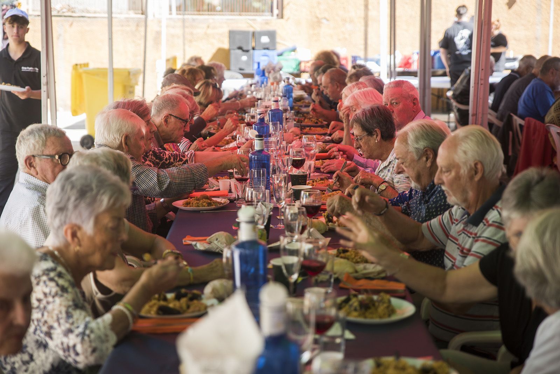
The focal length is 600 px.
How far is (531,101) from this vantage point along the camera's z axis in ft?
22.7

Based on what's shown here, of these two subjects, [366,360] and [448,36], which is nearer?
[366,360]

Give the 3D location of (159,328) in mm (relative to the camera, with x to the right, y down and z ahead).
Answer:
(-329, 384, 1627)

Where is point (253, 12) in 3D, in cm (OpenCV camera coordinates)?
(-90, -587, 2006)

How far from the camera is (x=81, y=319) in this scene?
5.09ft

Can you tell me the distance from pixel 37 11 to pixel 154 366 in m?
18.7

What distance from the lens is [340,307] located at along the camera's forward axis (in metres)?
1.68

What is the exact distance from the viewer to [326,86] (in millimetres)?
7539

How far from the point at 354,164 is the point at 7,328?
2.78m

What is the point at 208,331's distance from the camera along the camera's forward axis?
0.93 meters

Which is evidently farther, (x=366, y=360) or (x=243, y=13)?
(x=243, y=13)

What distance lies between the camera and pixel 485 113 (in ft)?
16.7

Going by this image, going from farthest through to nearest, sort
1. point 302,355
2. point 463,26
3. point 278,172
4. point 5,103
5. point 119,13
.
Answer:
point 119,13, point 463,26, point 5,103, point 278,172, point 302,355

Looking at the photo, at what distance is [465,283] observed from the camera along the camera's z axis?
1950 mm

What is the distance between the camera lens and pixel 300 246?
1.80 metres

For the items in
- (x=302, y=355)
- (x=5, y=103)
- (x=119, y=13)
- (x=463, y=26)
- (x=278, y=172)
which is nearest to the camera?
(x=302, y=355)

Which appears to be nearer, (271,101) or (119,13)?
(271,101)

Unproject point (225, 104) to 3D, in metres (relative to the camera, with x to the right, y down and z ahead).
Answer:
(-0.72, -1.10, 7.91)

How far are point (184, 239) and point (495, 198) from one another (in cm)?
125

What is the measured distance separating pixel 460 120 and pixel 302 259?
260 inches

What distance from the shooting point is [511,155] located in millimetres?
6543

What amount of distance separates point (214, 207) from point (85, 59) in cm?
1602

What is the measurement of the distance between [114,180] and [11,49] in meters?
5.38
